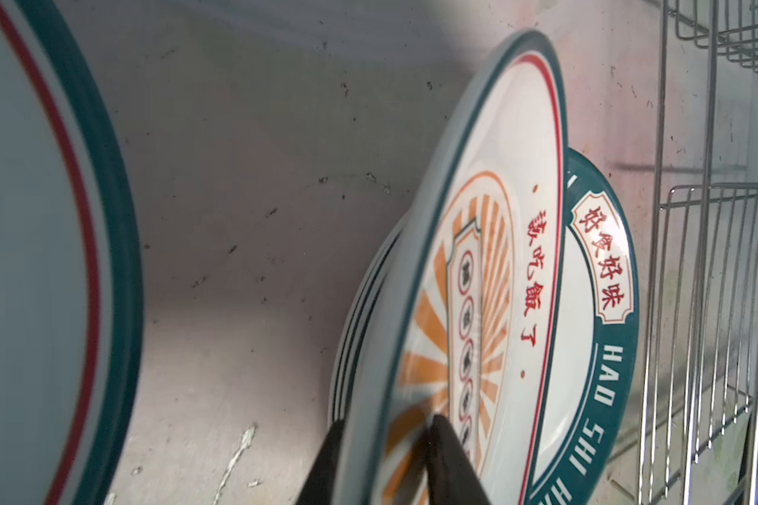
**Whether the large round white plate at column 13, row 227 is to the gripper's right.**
No

